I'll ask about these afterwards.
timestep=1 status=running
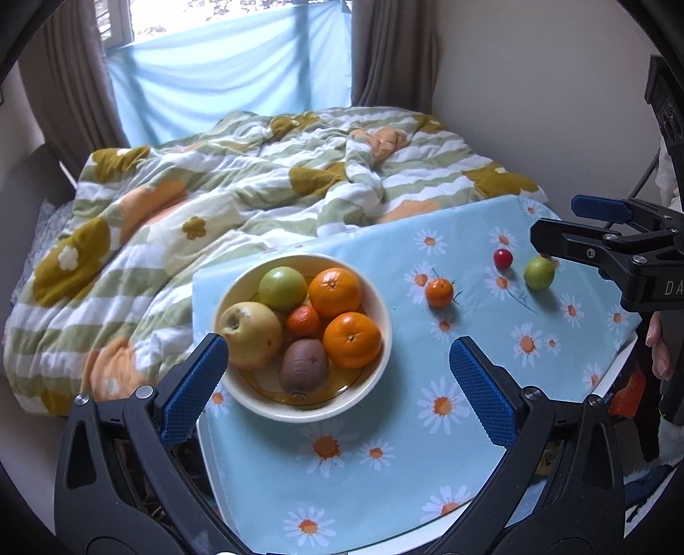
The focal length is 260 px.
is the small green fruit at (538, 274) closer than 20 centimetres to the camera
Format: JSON {"answer": false}
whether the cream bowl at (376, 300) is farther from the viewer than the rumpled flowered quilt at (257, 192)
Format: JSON {"answer": false}
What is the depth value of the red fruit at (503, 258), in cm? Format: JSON {"answer_cm": 34.7}
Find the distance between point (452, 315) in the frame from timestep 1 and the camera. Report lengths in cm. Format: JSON {"answer_cm": 31.6}
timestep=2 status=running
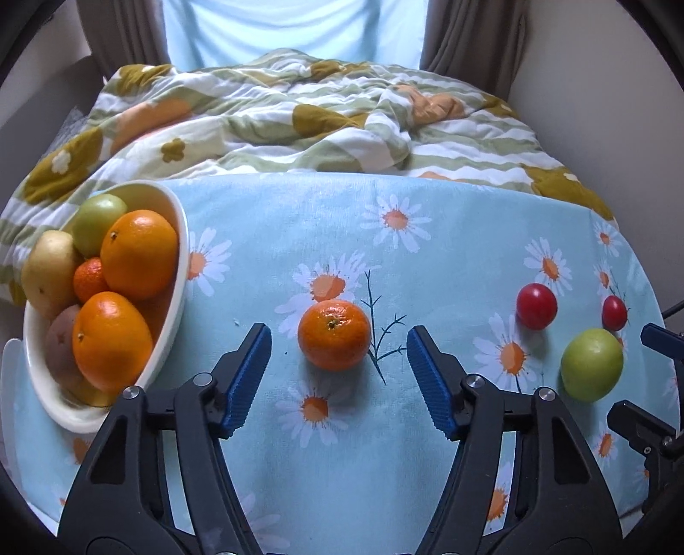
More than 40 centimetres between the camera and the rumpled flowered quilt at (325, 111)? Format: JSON {"answer": true}
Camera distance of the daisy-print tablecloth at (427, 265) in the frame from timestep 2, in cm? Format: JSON {"answer_cm": 17.4}
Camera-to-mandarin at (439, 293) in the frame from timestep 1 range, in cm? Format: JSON {"answer_cm": 30.5}
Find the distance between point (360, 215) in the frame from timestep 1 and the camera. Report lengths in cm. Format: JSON {"answer_cm": 61.9}
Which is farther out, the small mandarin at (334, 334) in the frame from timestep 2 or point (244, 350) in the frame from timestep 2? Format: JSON {"answer": "small mandarin at (334, 334) in the frame from timestep 2"}
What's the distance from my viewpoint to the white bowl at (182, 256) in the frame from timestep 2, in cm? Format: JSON {"answer_cm": 12.9}
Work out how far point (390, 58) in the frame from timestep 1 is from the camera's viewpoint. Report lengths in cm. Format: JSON {"answer_cm": 107.0}
